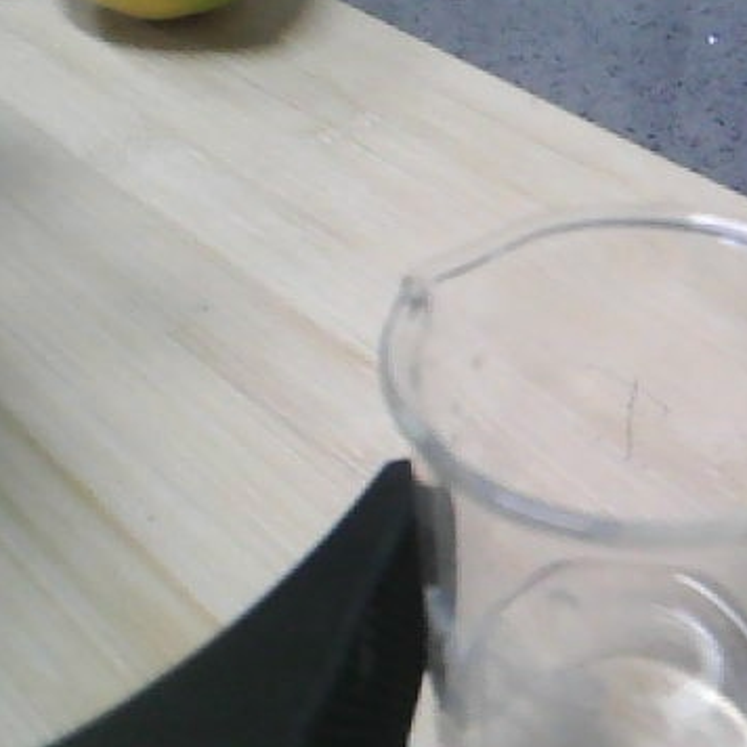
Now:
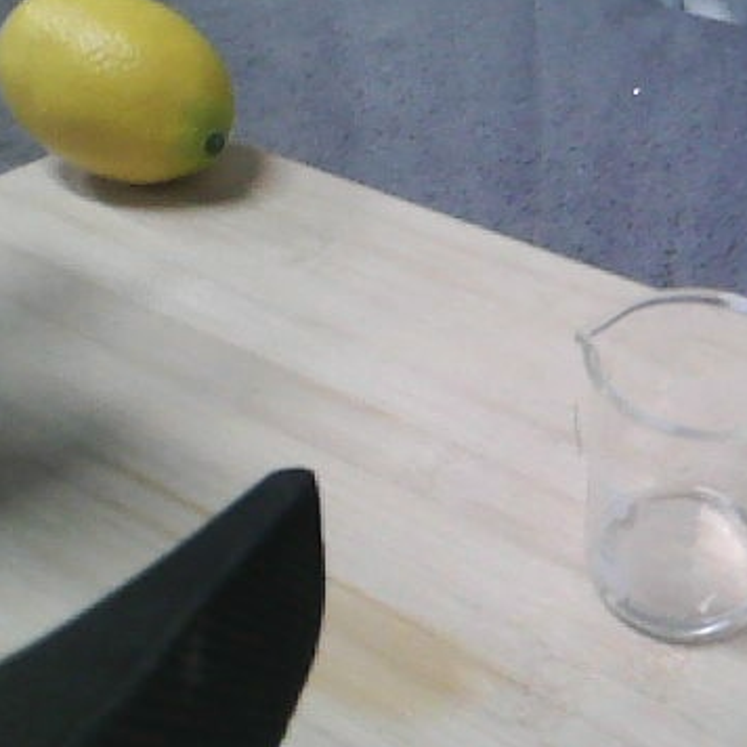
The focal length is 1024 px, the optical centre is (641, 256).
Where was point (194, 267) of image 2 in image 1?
[183, 130]
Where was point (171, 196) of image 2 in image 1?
[190, 37]
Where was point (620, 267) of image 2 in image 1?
[743, 173]
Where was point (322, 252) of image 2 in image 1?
[347, 124]
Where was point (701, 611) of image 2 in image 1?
out of view
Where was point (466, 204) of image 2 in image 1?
[559, 74]
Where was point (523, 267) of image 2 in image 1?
[604, 165]
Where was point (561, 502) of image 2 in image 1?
hidden
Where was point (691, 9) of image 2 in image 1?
out of view
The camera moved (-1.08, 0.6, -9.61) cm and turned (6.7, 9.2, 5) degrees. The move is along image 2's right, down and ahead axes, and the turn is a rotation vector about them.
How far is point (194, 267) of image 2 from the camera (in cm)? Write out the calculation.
Match in image 1: (183, 130)
Lens distortion: small
With the camera's turn undone = (183, 130) rotated by (-6.7, -9.2, -5) degrees = (-33, 296)
Parallax in x = -33 - 194 = -227 px
Pixels from centre = -33 - 641 = -674 px
Depth = (focal length · move right - pixels from centre · move ahead) / parallax = (1024 · (-1.08) - (-674) · (-9.61)) / (-227) = (-1105.92 - 6477.14) / (-227) = -7583.06 / (-227) = 33.4 cm
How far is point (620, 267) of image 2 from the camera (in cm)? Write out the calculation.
Match in image 1: (743, 173)
Lens distortion: small
With the camera's turn undone = (743, 173) rotated by (-6.7, -9.2, -5) degrees = (576, 292)
Parallax in x = 576 - 620 = -44 px
Pixels from centre = 576 - 641 = -65 px
Depth = (focal length · move right - pixels from centre · move ahead) / parallax = (1024 · (-1.08) - (-65) · (-9.61)) / (-44) = (-1105.92 - 624.65) / (-44) = -1730.57 / (-44) = 39.3 cm
